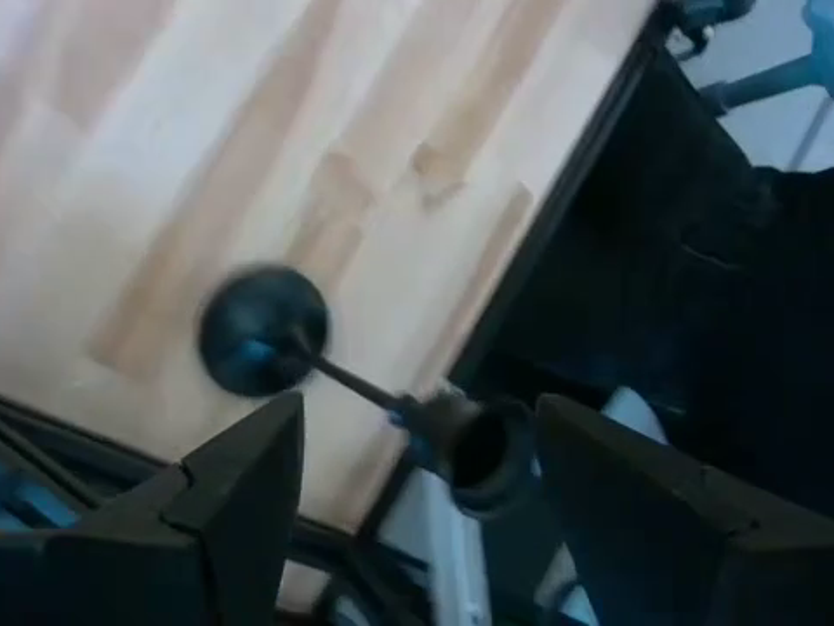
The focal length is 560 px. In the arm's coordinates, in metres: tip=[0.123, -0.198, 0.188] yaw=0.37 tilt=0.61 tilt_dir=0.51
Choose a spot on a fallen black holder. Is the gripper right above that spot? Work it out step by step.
Fallen black holder: at (334, 372)
Going straight down, the gripper lands at: (162, 270)
Error right in the image: about 0.076 m
Error up in the image: about -0.061 m
Image right, in the arm's axes = (cos(yaw), sin(yaw)) = (cos(0.37), sin(0.37)) = (0.932, 0.362)
Image up, in the arm's axes = (-sin(yaw), cos(yaw)) = (-0.362, 0.932)
Move = error right * image right + error up * image up = 0.076 * (0.932, 0.362) + (-0.061) * (-0.362, 0.932) = (0.093, -0.029) m
Target = tip + move = (0.123, -0.198) + (0.093, -0.029) = (0.216, -0.227) m
Length of the move = sqrt(0.093^2 + (-0.029)^2) = 0.097 m
Lined up (within 0.02 m)? 0.097 >= 0.02, so no
